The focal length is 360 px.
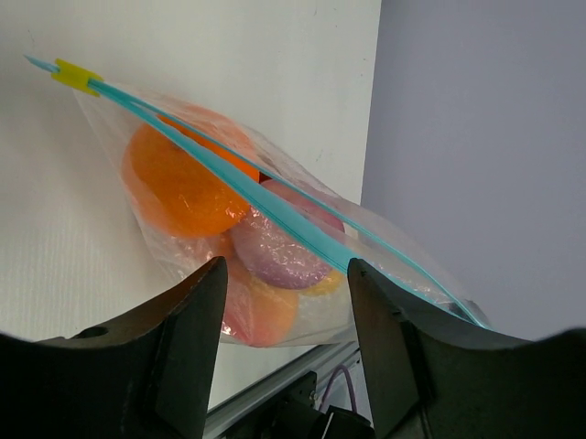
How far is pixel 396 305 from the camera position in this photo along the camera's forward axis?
0.094 m

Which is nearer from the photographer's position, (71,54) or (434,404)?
(434,404)

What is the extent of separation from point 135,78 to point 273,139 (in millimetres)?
181

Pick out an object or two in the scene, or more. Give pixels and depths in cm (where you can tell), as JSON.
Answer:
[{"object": "orange ball", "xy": [174, 183], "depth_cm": 18.9}, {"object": "peach", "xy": [261, 315], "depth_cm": 23.5}, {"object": "yellow slider", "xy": [78, 75]}]

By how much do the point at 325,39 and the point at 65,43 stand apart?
36.0 cm

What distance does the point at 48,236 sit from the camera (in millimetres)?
231

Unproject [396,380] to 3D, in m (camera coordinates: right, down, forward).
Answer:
(0.025, 0.039, 0.087)

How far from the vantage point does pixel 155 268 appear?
303mm

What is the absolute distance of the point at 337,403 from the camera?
2.221 ft

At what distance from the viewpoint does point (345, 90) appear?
1.857 feet

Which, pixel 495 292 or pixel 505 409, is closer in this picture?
pixel 505 409

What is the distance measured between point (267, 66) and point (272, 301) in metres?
0.281

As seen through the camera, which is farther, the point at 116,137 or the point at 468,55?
the point at 468,55

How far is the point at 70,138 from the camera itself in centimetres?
23.6

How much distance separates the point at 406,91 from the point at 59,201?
0.641 m

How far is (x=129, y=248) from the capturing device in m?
0.282

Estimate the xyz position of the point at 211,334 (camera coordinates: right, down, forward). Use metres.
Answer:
(-0.028, 0.038, 0.122)

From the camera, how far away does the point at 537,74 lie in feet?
1.904
